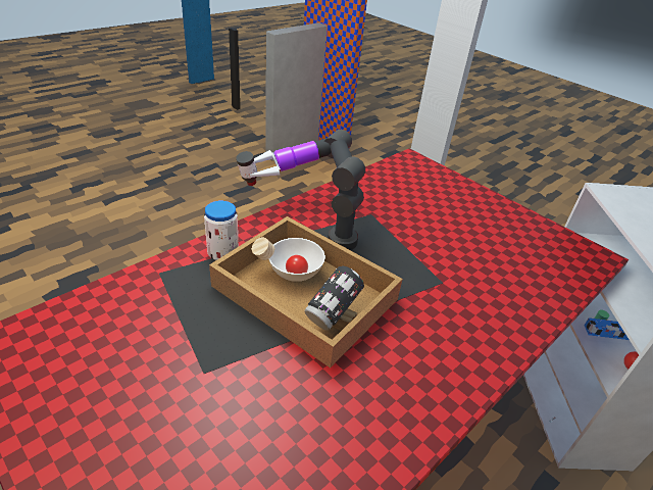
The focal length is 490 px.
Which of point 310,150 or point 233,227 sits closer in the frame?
point 233,227

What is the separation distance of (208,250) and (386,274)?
500mm

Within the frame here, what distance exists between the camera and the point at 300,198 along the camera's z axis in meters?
1.664

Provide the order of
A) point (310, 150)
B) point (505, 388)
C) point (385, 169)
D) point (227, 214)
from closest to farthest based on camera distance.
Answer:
point (505, 388) → point (227, 214) → point (310, 150) → point (385, 169)

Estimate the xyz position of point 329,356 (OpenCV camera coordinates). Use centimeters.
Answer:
(0.6, 25.2, 110.2)

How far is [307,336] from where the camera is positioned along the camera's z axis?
1.118 m

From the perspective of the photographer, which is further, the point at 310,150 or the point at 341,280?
the point at 310,150

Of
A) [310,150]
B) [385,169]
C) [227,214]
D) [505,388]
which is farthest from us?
[385,169]

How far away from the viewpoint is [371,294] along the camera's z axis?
4.322 feet

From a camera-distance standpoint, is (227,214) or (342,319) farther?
(227,214)

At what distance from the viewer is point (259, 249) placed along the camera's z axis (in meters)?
1.292

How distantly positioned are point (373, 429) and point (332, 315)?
260mm

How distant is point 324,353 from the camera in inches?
43.56

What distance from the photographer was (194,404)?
1.020 meters

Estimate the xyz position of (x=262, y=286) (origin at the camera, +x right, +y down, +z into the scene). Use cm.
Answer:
(-17.1, 11.1, 130.8)

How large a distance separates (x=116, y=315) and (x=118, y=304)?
3.8cm

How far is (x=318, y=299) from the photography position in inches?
44.61

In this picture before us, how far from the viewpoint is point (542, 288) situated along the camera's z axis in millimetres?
1401

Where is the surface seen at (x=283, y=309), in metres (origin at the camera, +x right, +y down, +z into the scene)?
(-0.102, 0.153, 1.148)

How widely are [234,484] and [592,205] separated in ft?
4.661

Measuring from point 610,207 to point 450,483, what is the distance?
1.006 metres

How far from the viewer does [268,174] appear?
1485 mm

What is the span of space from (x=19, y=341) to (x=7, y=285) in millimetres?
1204
